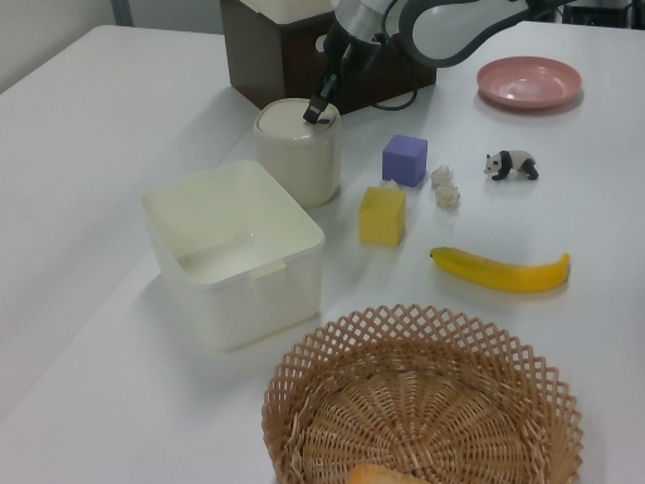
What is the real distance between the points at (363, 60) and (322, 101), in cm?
8.2
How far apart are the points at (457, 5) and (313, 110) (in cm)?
32.8
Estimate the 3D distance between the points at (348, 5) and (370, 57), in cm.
8.4
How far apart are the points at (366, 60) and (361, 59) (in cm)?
1.0
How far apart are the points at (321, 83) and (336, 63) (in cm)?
6.5
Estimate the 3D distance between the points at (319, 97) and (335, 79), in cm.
3.3
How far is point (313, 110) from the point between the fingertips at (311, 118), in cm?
3.0
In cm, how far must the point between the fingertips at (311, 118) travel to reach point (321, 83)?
7.3
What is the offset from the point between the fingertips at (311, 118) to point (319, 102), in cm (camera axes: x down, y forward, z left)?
-1.3, -8.1, -1.1
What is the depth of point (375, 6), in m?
1.00
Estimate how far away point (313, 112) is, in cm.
116.8
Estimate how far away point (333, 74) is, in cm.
109.3
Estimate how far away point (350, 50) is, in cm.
106.1
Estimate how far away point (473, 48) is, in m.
0.92
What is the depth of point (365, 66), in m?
1.09
